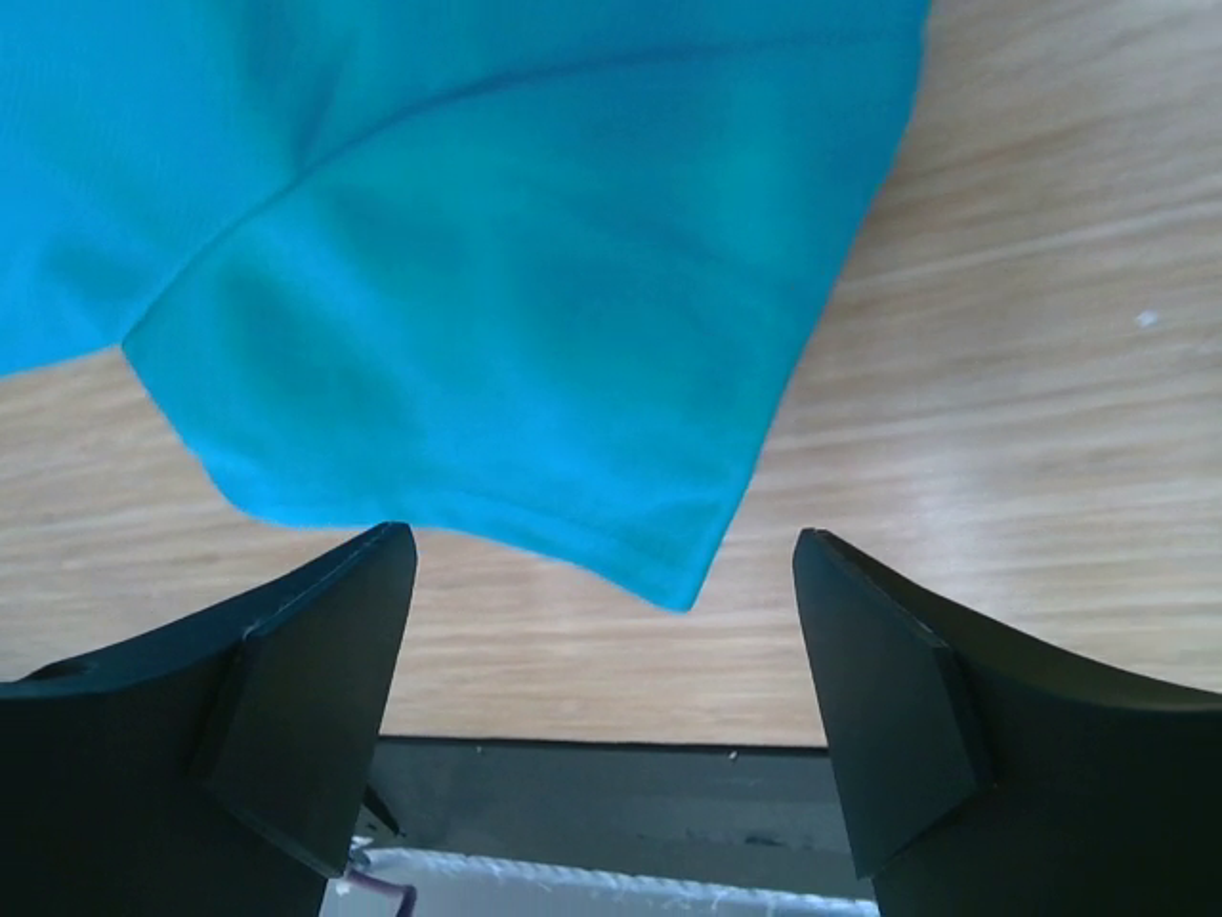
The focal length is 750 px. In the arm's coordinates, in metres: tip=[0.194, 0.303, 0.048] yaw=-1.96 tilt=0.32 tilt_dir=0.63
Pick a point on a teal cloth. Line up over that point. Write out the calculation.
Teal cloth: at (472, 266)
Going straight down, the gripper lands at: (643, 440)
Error right in the picture: about -0.037 m
Error up in the picture: about 0.040 m
Picture right, in the arm's axes = (cos(yaw), sin(yaw)) = (cos(-1.96), sin(-1.96)) = (-0.379, -0.925)
Picture up, in the arm's axes = (-sin(yaw), cos(yaw)) = (0.925, -0.379)
Move = error right * picture right + error up * picture up = -0.037 * (-0.379, -0.925) + 0.040 * (0.925, -0.379) = (0.051, 0.019) m
New position = tip + move = (0.194, 0.303) + (0.051, 0.019) = (0.245, 0.322) m
Length of the move = sqrt(0.051^2 + 0.019^2) = 0.054 m
Already lined up (within 0.02 m)? 0.054 >= 0.02, so no
